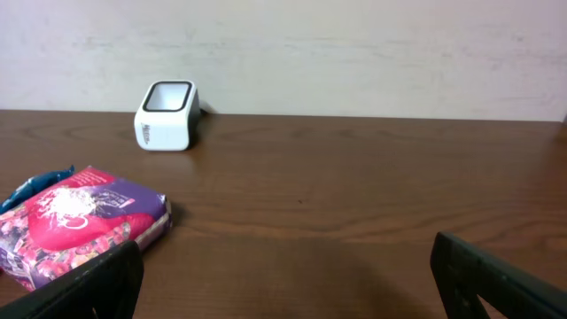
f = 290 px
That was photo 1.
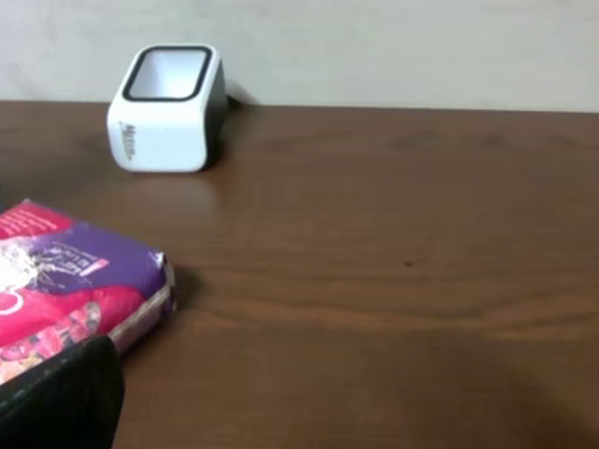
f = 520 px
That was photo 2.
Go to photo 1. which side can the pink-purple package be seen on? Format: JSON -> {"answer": "left"}
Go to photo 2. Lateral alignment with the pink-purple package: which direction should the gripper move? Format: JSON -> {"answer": "left"}
